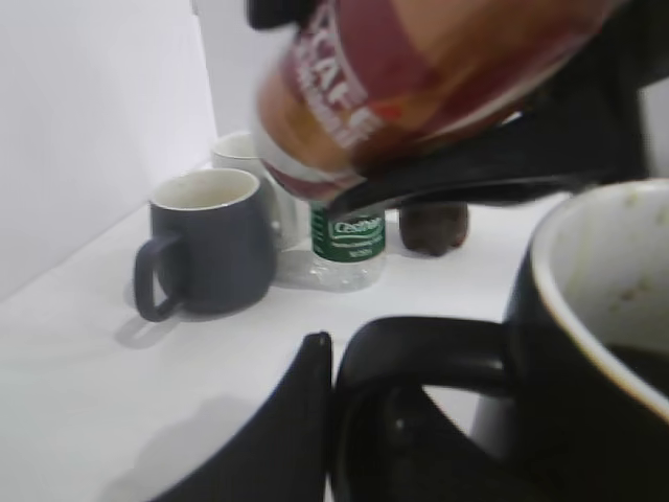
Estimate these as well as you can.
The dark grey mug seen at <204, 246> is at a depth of 34.5 cm.
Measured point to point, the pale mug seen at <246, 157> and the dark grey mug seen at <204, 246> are 10.4 cm apart.
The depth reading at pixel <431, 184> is 14.8 cm.
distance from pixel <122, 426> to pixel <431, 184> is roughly 23.3 cm
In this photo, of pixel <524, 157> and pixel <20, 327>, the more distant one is pixel <20, 327>.
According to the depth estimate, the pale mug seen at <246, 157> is 42.0 cm from the camera.
